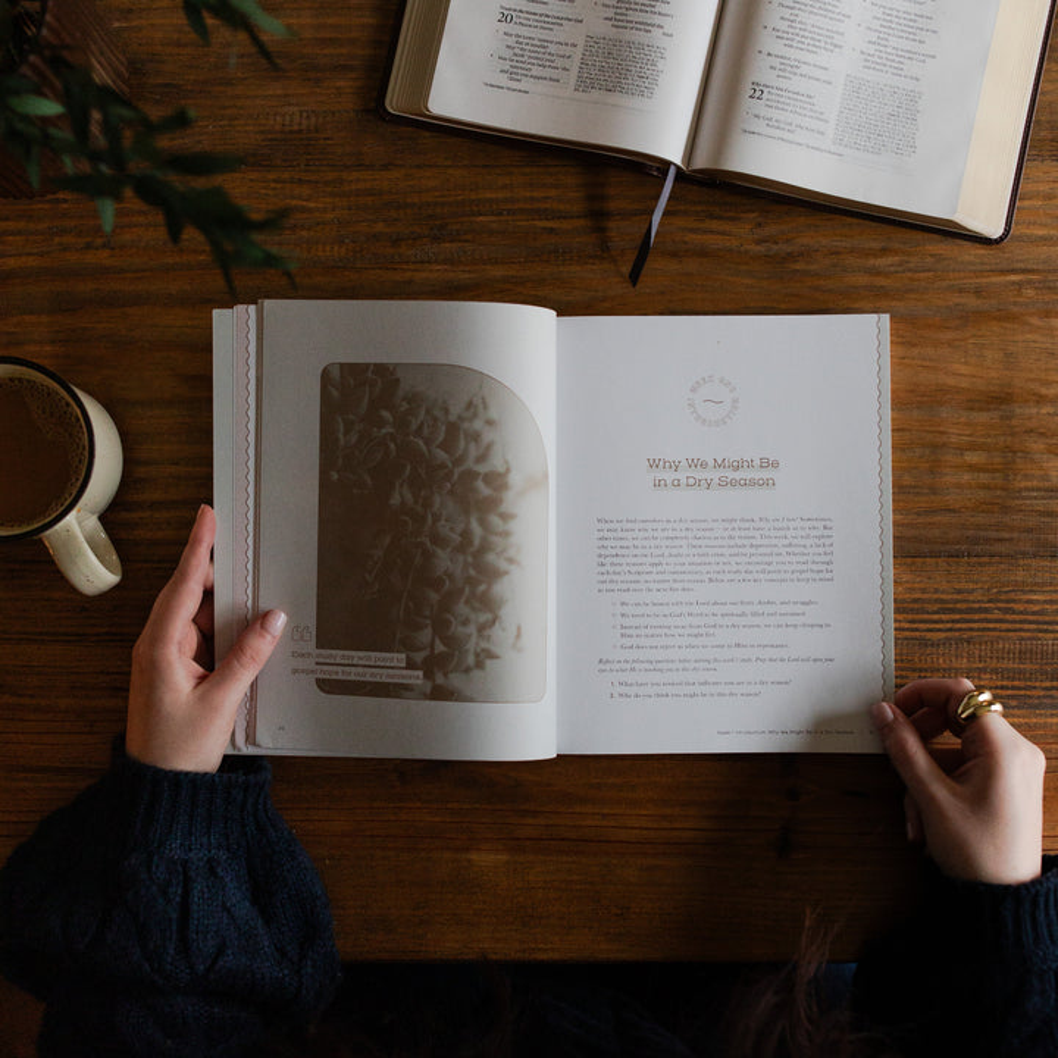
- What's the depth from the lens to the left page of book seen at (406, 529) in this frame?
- 680 millimetres
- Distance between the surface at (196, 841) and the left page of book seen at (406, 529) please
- 190 millimetres
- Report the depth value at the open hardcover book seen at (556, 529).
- 697 millimetres
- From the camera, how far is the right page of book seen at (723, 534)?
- 696 millimetres
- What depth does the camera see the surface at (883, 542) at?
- 695 millimetres
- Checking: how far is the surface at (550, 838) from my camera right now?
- 694 millimetres
